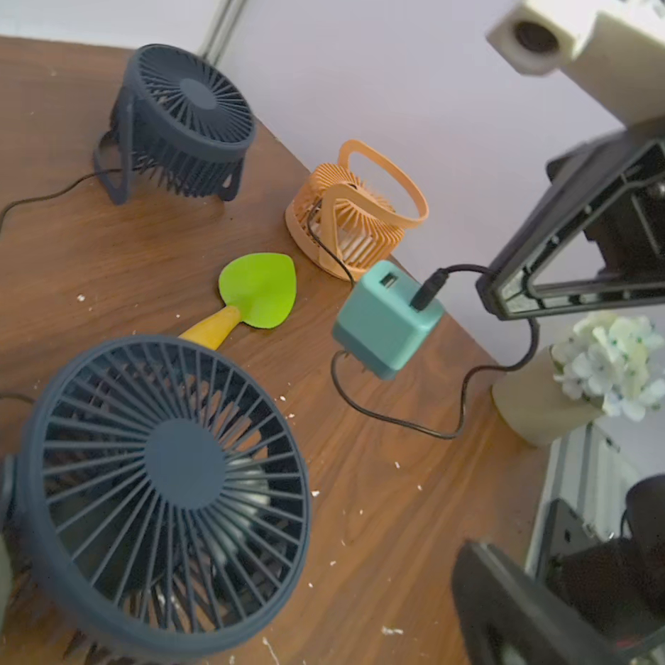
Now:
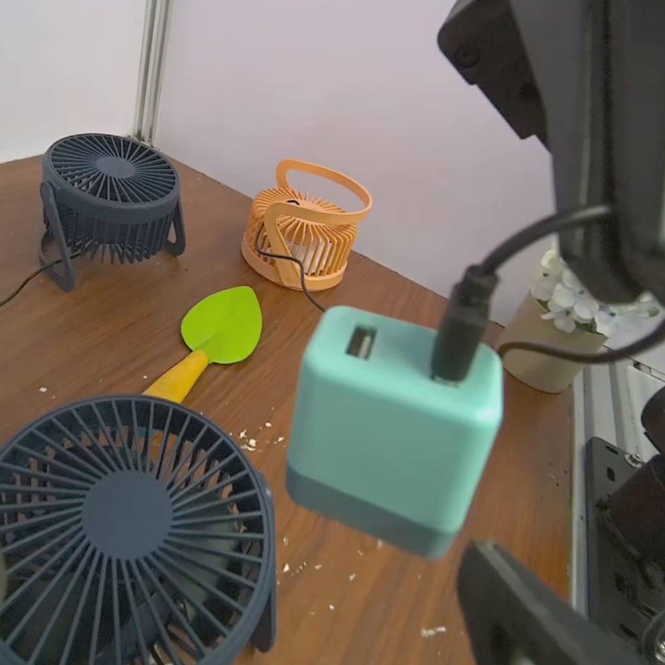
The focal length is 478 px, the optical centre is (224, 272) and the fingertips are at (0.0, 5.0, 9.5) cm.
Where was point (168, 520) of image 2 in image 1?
[221, 481]
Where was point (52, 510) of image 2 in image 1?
[117, 439]
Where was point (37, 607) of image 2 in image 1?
[100, 531]
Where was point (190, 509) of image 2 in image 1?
[242, 476]
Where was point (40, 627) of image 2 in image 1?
[103, 551]
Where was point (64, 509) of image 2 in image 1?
[127, 442]
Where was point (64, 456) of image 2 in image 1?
[131, 388]
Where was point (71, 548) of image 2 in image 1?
[133, 483]
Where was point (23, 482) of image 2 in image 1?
[93, 403]
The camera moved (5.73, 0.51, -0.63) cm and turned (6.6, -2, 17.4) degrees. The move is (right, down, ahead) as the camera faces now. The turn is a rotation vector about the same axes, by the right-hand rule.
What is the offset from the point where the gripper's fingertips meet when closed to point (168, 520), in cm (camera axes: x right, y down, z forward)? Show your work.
In image 1: (221, 481)
Lens distortion: small
Corrected for the turn = (221, 481) rotated by (-6.6, 2, -17.4) degrees = (313, 538)
Disparity in x = 313 - 168 = 145 px
Pixels from centre = 313 - 224 = 89 px
Depth = (focal length * move right - pixels from centre * move ahead) / disparity = (478 * 5.73 - 89 * (-0.63)) / 145 = (2738.94 - (-56.07)) / 145 = 2795.01 / 145 = 19.3 cm
Right of the camera ~ -2.3 cm
Down from the camera ~ 9.3 cm
Offset = (right, down, depth) - fingertips = (-2.3, 9.3, 19.3) - (0.0, 5.0, 9.5) = (-2.3, 4.3, 9.8) cm
Between the fingers? no
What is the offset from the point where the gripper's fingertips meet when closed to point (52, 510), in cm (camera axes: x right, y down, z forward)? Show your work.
In image 1: (117, 439)
Lens distortion: small
Corrected for the turn = (117, 439) rotated by (-6.6, 2, -17.4) degrees = (195, 525)
Disparity in x = 195 - 52 = 143 px
Pixels from centre = 195 - 224 = -29 px
Depth = (focal length * move right - pixels from centre * move ahead) / disparity = (478 * 5.73 - (-29) * (-0.63)) / 143 = (2738.94 - 18.27) / 143 = 2720.67 / 143 = 19.0 cm
Right of the camera ~ -6.8 cm
Down from the camera ~ 8.8 cm
Offset = (right, down, depth) - fingertips = (-6.8, 8.8, 19.0) - (0.0, 5.0, 9.5) = (-6.8, 3.8, 9.5) cm
Between the fingers? no
